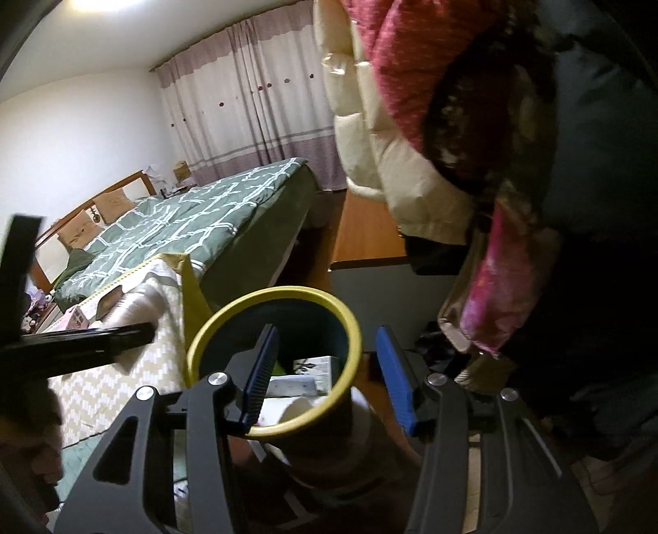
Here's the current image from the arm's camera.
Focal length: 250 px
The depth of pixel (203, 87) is 2.30 m.
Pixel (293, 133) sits 2.60 m from the camera.
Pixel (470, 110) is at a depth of 0.14 m.
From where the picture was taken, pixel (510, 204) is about 0.13 m away.
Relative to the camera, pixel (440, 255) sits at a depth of 0.38 m.
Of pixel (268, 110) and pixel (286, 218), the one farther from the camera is pixel (268, 110).
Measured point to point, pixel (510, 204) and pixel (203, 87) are 3.55 m apart.
